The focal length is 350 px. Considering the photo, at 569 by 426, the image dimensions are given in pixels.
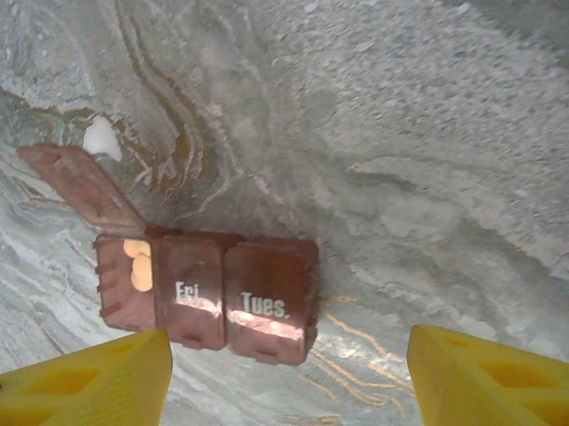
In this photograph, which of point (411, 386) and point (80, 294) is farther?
point (80, 294)

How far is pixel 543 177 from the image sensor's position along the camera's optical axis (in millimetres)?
103

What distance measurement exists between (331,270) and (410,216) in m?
0.034

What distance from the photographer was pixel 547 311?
0.108 m

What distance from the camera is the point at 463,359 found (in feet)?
0.231

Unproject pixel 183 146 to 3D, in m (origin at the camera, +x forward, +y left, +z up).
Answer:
(0.139, 0.041, 0.027)

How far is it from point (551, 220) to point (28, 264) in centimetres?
22.7

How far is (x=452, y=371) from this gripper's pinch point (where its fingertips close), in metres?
0.040

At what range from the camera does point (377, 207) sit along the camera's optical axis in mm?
119

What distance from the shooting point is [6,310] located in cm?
18.8

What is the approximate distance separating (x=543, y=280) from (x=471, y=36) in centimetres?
7.8

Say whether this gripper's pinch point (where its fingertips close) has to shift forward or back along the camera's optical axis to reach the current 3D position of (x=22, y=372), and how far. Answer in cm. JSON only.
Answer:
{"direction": "back", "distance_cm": 2.5}

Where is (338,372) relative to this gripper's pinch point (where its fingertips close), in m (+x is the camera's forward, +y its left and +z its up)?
(0.040, -0.019, -0.026)

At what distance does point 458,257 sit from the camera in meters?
0.114

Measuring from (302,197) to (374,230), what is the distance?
28mm

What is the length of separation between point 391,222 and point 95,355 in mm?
93

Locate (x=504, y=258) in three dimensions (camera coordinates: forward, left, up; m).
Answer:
(0.109, -0.069, -0.014)

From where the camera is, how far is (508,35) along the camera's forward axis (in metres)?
0.100

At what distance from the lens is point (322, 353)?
0.134 meters

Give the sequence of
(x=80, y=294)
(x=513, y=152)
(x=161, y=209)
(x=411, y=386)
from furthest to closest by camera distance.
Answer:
1. (x=80, y=294)
2. (x=161, y=209)
3. (x=411, y=386)
4. (x=513, y=152)

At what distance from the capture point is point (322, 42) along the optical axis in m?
0.117

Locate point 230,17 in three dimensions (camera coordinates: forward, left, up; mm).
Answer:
(125, 20, 71)

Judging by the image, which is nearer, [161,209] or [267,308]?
[267,308]

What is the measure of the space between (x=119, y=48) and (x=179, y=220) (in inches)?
2.95

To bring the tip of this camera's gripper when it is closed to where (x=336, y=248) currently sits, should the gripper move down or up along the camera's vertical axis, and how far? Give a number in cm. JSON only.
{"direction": "up", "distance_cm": 2.3}

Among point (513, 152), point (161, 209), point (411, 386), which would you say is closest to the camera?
point (513, 152)

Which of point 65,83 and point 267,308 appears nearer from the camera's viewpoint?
point 267,308
